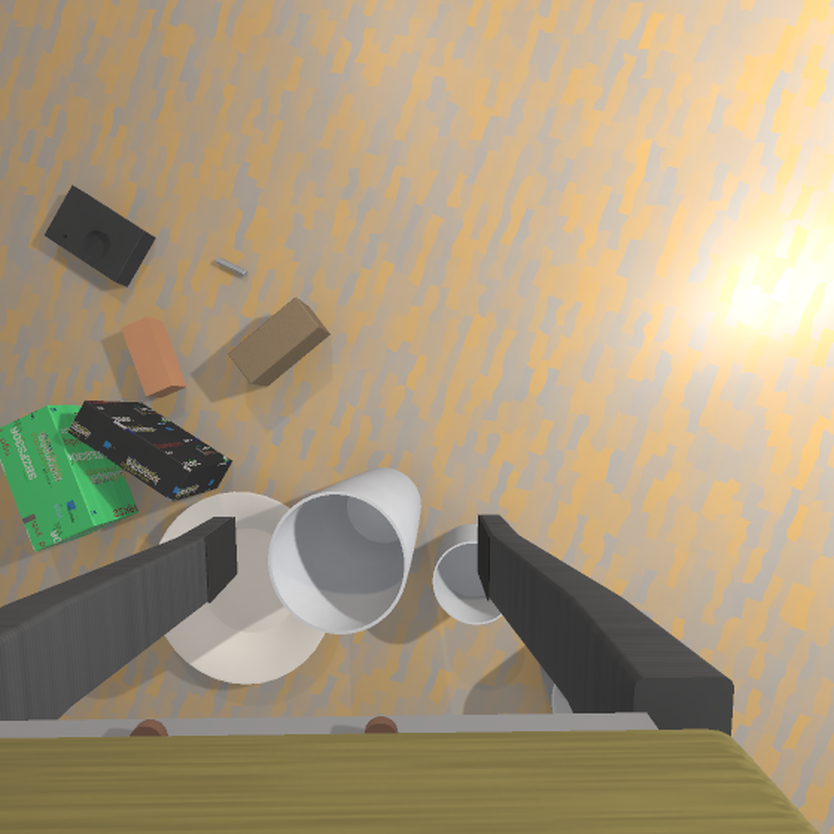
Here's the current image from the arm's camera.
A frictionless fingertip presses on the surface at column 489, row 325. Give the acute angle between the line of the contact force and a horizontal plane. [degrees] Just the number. 90
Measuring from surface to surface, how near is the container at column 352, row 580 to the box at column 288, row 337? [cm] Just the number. 11.8
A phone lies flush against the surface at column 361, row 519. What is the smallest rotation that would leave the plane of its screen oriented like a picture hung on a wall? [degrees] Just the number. 89
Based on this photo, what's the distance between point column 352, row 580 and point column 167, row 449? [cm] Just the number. 18.9
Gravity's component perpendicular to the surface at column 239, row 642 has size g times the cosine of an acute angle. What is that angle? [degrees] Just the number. 25
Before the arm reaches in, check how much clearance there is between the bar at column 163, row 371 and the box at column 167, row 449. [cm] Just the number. 1.5
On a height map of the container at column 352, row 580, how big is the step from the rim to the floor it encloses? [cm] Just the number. 13.9
